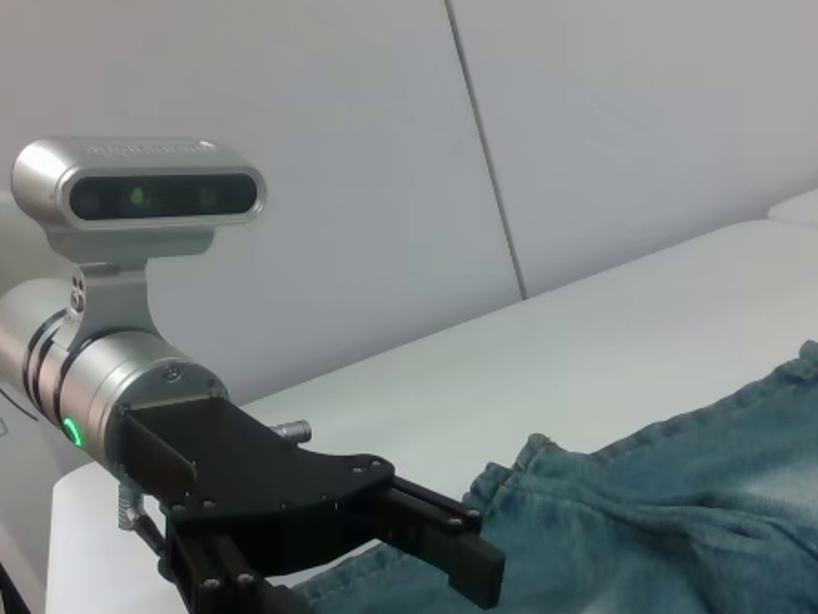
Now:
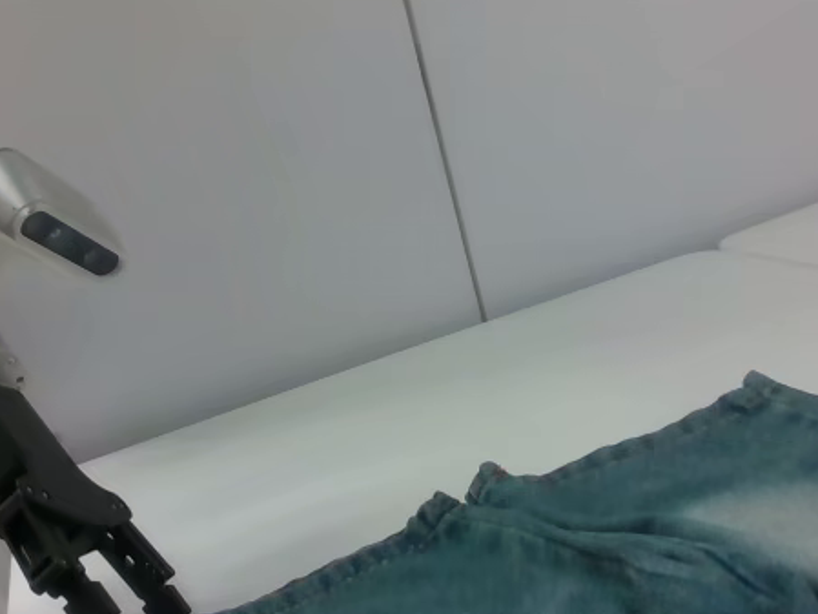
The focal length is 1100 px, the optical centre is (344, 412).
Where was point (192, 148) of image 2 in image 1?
[226, 130]
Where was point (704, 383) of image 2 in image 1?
[758, 356]
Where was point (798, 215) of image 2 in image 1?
out of view
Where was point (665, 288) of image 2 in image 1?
[713, 261]
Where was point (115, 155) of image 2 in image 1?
[149, 139]
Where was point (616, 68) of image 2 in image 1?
[658, 35]
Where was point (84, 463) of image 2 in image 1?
hidden
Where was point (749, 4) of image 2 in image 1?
out of view
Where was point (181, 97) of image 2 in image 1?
[214, 78]
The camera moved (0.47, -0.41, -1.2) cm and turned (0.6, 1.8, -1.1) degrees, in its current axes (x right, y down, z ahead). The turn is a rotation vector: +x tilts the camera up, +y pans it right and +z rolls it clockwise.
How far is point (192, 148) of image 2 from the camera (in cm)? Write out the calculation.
Match in image 1: (226, 130)
Lens distortion: small
With the camera's turn undone = (226, 130) rotated by (-0.6, -1.8, 1.1) degrees = (197, 139)
Shift in y = 139 - 148 = -9 px, too small to triangulate
Estimated depth ≈ 82.4 cm
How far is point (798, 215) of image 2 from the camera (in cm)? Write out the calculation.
Match in image 1: out of view, so can't triangulate
Estimated depth ≈ 95.7 cm
